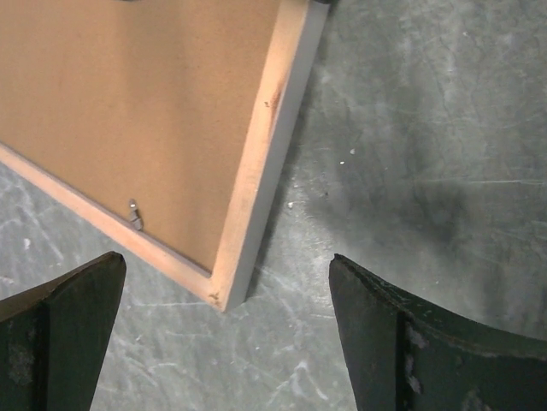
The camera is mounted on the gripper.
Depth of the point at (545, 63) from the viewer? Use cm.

14.7

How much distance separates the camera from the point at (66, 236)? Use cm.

32.7

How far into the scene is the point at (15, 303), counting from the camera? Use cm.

8.1

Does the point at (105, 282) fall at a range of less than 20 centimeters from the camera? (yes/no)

yes

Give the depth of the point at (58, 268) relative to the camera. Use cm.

34.1

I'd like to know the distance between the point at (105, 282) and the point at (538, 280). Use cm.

16.7

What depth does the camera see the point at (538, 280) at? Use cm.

15.7

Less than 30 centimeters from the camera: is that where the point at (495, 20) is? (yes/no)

yes

